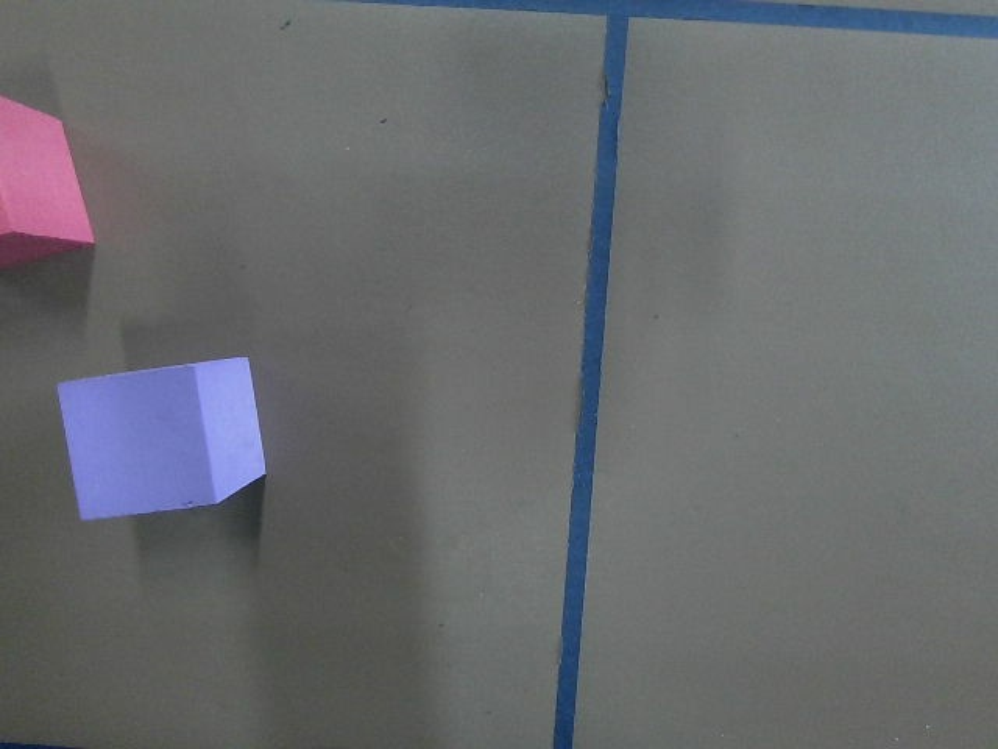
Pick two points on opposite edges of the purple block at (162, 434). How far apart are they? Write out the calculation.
Physical size ≈ 6.0 cm
Edges: (153, 369), (173, 511)
Apparent size = √((173 - 153)² + (511 - 369)²) = 143 px
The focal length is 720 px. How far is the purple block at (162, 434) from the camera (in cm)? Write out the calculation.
Depth = focal length · physical size / apparent size = 720 · 6.0 / 143 = 30.2 cm
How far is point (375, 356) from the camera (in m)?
0.358
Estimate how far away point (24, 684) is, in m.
0.376
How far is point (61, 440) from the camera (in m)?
0.365
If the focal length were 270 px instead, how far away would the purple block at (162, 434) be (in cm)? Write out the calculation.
Depth = focal length · physical size / apparent size = 270 · 6.0 / 143 = 11.3 cm
